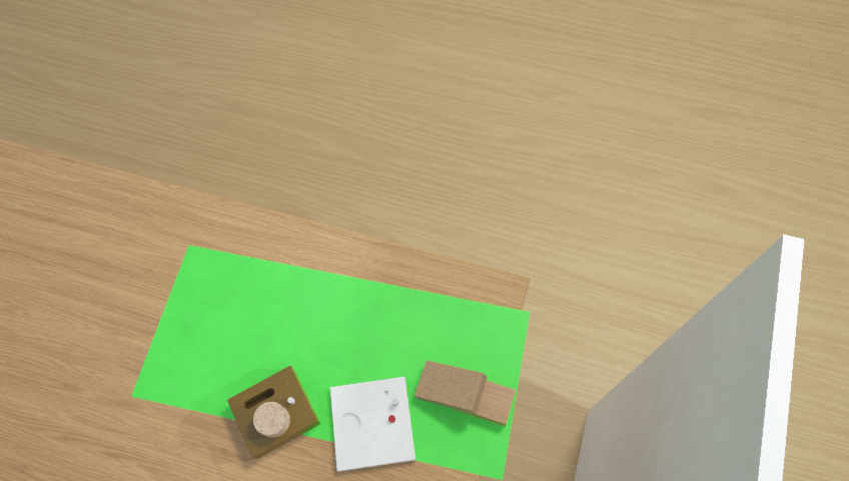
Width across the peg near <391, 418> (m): 0.01
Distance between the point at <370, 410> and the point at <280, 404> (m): 0.12
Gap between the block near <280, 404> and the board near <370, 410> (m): 0.02
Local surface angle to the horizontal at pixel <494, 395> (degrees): 0
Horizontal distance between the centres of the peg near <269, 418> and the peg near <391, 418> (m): 0.15
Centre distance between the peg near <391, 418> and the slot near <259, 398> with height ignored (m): 0.17
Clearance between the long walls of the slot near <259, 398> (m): 0.01
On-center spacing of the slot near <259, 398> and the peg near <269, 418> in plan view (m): 0.04
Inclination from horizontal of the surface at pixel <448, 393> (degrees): 23
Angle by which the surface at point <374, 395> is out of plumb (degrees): 90
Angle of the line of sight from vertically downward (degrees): 23
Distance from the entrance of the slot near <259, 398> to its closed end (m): 0.02
